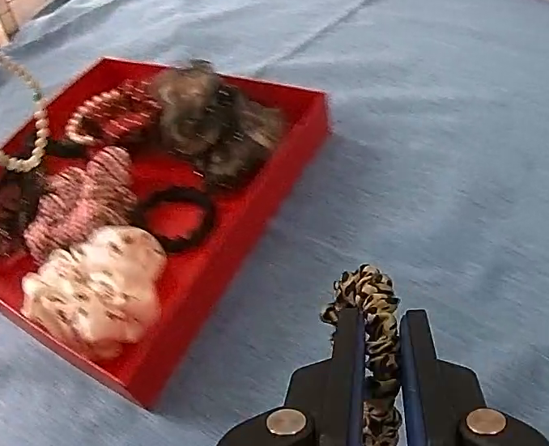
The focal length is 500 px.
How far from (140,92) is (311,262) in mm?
200

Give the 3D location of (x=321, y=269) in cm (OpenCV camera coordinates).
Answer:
(2.7, 2.7, 28.5)

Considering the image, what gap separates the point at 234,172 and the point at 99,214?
9.1 centimetres

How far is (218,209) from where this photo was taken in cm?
32.3

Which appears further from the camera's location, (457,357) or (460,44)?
(460,44)

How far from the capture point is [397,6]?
0.49 metres

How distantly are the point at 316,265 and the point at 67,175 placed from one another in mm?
193

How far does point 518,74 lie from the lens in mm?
374

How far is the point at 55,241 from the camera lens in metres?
0.29

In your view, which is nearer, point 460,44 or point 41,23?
point 460,44

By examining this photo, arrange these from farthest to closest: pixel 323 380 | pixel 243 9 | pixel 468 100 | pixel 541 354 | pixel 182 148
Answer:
pixel 243 9 → pixel 468 100 → pixel 182 148 → pixel 541 354 → pixel 323 380

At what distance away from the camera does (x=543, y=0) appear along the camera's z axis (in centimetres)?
46.6

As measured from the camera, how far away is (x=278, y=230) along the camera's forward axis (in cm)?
31.2

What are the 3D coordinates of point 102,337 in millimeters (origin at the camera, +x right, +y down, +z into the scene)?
(-89, 57, 239)

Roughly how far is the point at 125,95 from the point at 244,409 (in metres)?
0.27

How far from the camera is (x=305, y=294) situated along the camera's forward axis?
276 millimetres

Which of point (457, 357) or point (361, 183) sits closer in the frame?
point (457, 357)

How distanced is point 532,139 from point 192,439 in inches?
11.66

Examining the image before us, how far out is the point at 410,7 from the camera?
48.2cm

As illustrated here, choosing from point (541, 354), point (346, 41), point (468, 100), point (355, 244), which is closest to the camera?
point (541, 354)

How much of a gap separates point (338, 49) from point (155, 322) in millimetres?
305

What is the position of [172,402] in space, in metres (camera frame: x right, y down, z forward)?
(-0.056, 0.093, 0.245)

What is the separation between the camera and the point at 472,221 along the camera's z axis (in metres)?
0.28
